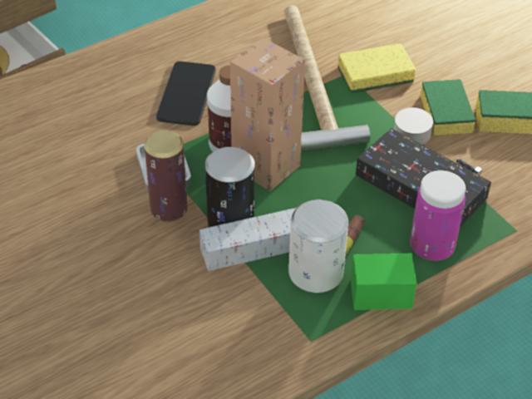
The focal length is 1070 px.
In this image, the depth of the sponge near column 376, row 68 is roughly 1.7 meters.
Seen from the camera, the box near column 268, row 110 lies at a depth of 1.5 meters.
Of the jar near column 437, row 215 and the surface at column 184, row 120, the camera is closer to the jar near column 437, row 215.
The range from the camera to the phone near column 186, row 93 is 1.7 meters.
